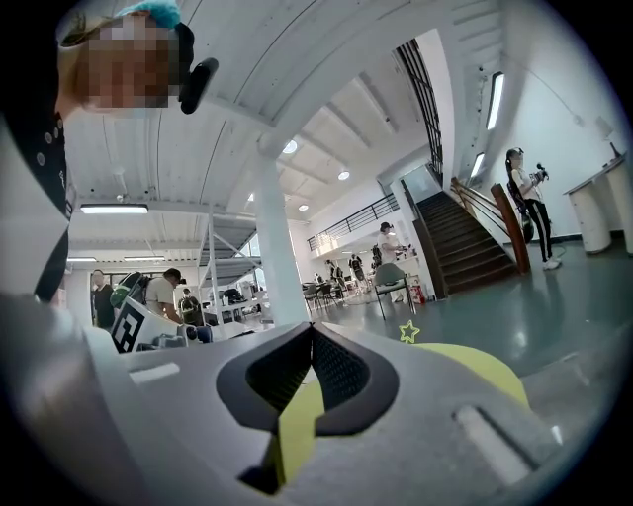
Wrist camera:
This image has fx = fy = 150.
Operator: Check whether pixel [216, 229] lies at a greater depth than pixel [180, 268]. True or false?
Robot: False.
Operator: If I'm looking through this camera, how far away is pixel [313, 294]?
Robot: Approximately 435 centimetres.
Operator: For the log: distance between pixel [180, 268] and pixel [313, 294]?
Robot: Approximately 475 centimetres.
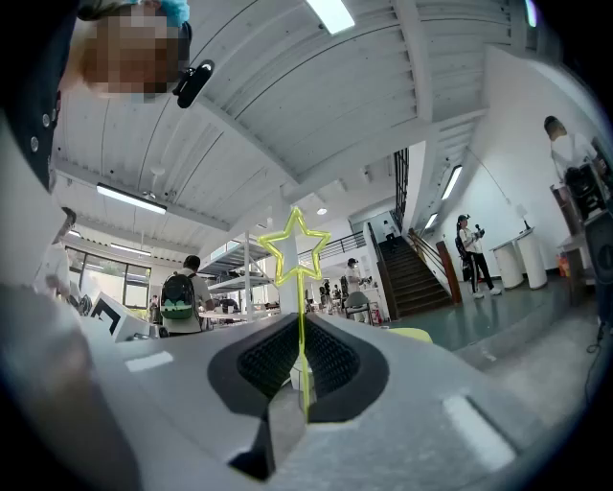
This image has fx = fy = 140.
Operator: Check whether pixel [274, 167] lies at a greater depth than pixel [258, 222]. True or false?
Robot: False.
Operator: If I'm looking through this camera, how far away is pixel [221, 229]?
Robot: Approximately 274 centimetres.
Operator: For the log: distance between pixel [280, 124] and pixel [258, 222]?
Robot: Approximately 166 centimetres.
